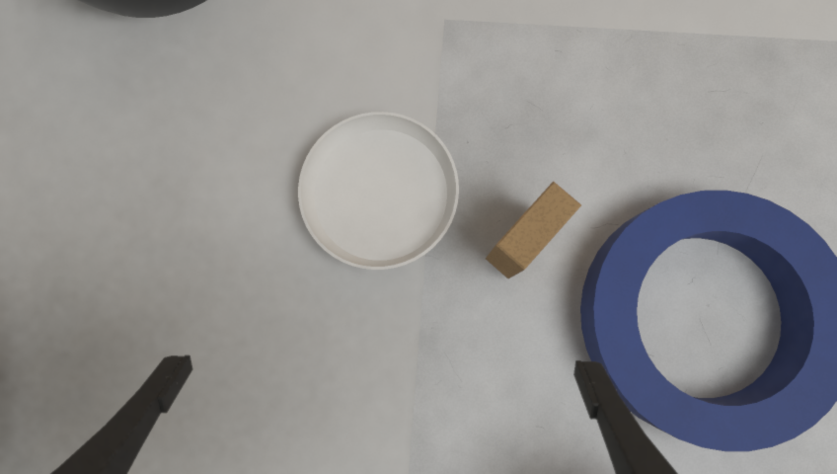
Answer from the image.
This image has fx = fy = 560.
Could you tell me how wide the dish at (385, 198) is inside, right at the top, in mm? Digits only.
75
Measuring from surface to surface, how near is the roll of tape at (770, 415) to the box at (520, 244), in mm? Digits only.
24
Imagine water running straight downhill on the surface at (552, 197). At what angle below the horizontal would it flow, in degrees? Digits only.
0
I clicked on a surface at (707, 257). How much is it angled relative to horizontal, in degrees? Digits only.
0
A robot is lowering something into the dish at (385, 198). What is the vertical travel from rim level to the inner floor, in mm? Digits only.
11
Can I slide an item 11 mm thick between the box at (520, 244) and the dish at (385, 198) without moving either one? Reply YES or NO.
YES
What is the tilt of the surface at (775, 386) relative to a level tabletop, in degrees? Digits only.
90
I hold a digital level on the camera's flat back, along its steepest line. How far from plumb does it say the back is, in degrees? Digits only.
82
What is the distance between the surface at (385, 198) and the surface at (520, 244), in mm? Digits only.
84
